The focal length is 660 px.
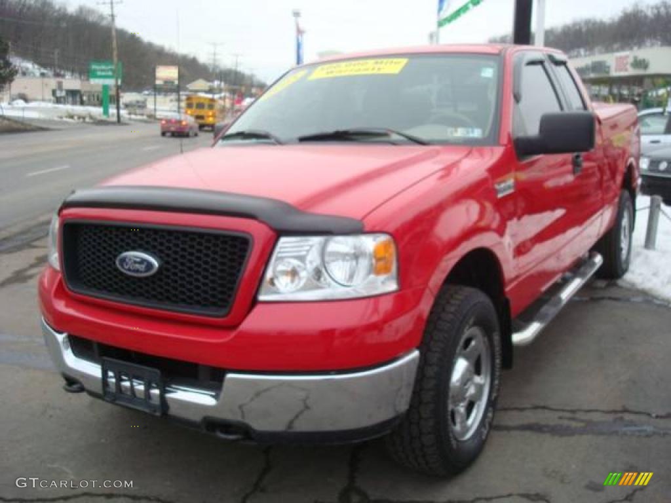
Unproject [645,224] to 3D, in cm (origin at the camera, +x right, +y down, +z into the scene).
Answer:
(391, -33, 837)

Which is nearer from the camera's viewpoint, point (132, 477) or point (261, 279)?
point (261, 279)

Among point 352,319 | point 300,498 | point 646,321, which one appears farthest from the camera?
point 646,321

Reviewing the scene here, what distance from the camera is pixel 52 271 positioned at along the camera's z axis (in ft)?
9.69

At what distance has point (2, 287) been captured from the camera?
5926mm

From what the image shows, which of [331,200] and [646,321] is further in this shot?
[646,321]

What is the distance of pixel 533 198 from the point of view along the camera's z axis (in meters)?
3.54

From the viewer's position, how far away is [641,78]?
56.0m

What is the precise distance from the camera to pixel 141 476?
2928mm

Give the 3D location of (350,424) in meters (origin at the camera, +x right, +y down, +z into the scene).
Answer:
(0.05, 0.61, 2.34)

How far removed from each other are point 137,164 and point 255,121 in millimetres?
14371

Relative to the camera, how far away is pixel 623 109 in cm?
599

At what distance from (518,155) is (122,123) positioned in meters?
62.0

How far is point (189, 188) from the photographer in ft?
8.50

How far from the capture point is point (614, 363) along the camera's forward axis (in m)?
4.22

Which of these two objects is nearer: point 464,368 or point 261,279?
point 261,279

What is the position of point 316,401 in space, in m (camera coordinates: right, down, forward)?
(-0.06, 0.51, 2.28)

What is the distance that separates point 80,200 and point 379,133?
5.04ft

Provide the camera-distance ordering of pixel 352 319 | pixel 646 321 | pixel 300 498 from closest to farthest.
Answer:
1. pixel 352 319
2. pixel 300 498
3. pixel 646 321

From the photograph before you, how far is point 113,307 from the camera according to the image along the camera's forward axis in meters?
2.62

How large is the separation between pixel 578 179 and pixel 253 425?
291 centimetres

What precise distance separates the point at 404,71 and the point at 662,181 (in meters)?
7.15

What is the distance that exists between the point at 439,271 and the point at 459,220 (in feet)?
0.95
